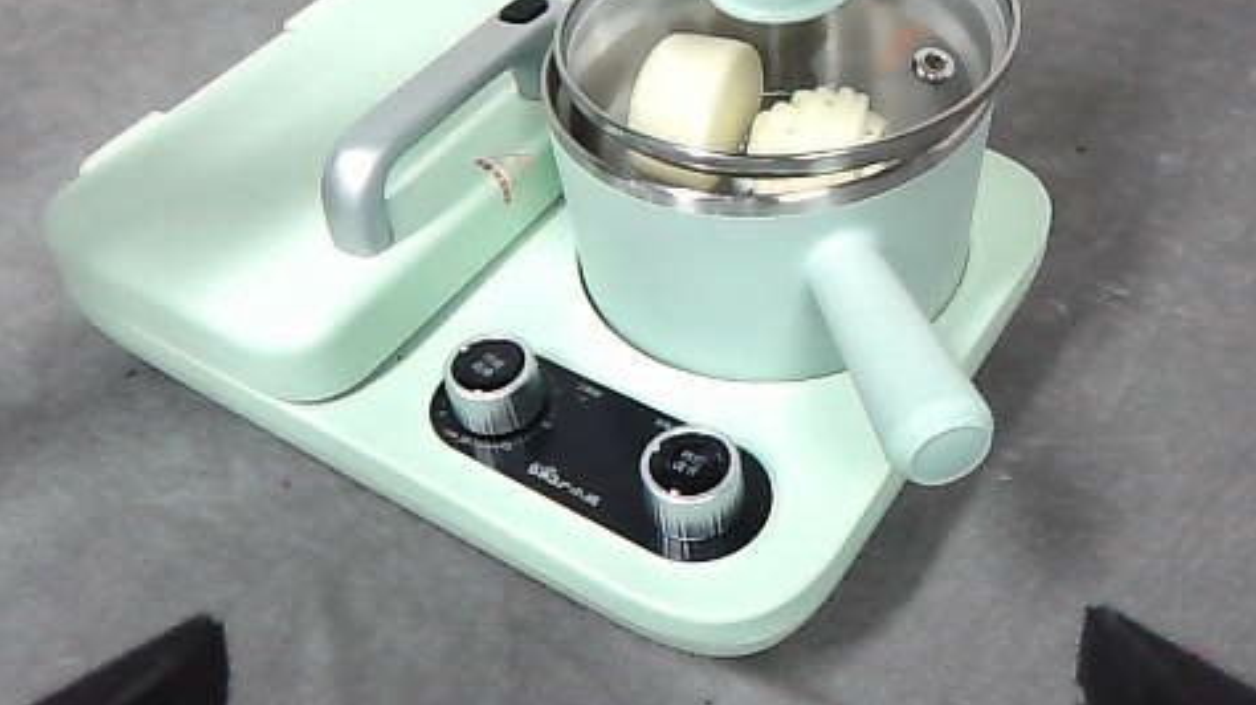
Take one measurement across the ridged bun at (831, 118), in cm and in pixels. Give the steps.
Actual size ≈ 4.4 cm
Edge pixels: (754, 125), (878, 115)
Apparent size = √((878 - 754)² + (125 - 115)²) = 124 px
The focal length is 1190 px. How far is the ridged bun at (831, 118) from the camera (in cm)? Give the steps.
Distance = focal length · actual size / apparent size = 1190 · 4.4 / 124 = 42.2 cm
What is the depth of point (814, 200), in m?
0.365
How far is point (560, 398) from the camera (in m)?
0.428
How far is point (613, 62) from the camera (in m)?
0.427
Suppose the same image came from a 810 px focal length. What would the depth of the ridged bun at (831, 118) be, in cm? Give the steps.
Distance = focal length · actual size / apparent size = 810 · 4.4 / 124 = 28.7 cm
